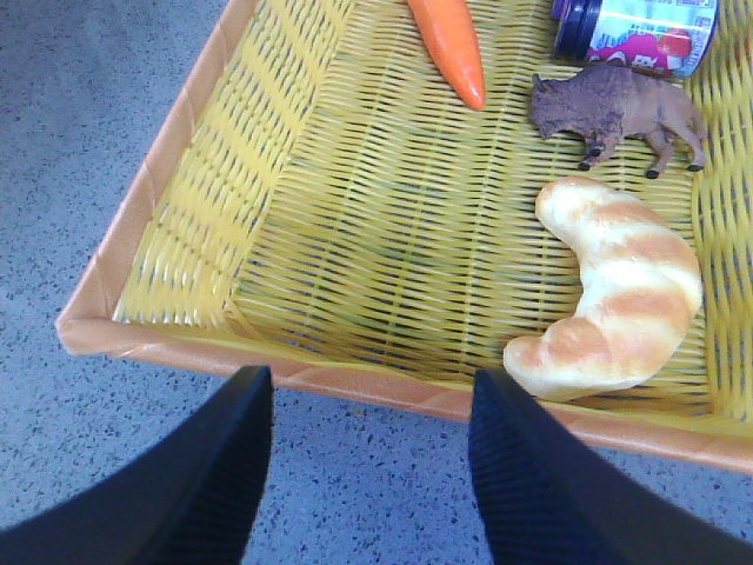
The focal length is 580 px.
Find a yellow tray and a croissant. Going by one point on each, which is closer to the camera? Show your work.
Yellow tray: at (325, 223), depth ≈ 30.0 cm
Croissant: at (639, 305), depth ≈ 24.0 cm
Depths: 24.0 < 30.0
Closer: croissant
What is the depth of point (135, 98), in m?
0.357
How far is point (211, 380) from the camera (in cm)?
27.1
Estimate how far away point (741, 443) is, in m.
0.188
